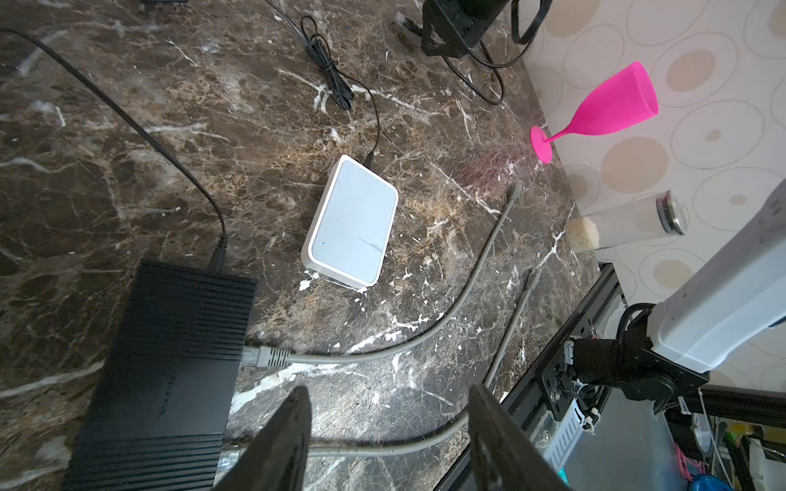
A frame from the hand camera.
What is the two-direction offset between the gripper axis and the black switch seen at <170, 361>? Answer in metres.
left by 0.125 metres and down by 0.040 metres

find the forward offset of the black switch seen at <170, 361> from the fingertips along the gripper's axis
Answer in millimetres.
55 millimetres

